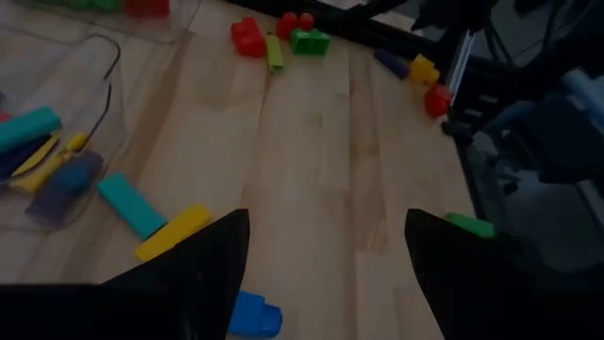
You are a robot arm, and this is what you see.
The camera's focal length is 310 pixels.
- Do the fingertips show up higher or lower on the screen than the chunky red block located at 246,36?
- In the photo, the fingertips appear lower than the chunky red block located at 246,36.
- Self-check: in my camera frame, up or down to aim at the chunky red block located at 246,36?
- The gripper should go up.
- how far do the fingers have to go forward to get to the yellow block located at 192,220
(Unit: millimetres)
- Close to 173 millimetres.
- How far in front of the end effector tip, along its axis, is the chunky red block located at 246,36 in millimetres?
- 424 millimetres more.
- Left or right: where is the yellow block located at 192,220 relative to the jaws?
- The yellow block located at 192,220? left.
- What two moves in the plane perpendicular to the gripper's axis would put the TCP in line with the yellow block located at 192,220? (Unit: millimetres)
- The gripper should go 123 millimetres to the left and 93 millimetres down.
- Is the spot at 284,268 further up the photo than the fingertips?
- No.
